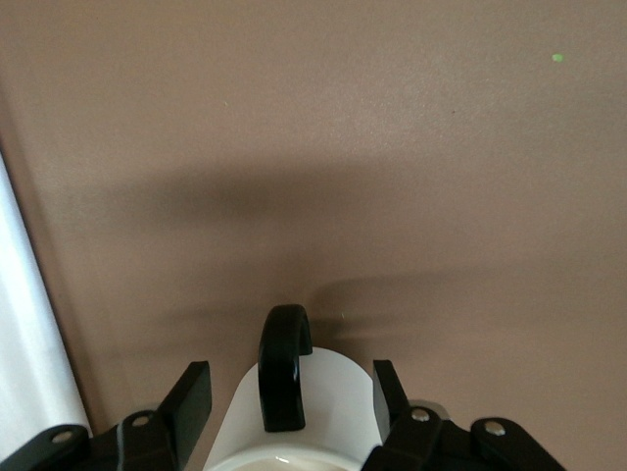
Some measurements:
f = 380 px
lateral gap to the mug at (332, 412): 1.8 cm to the right
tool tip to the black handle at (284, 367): 1.9 cm
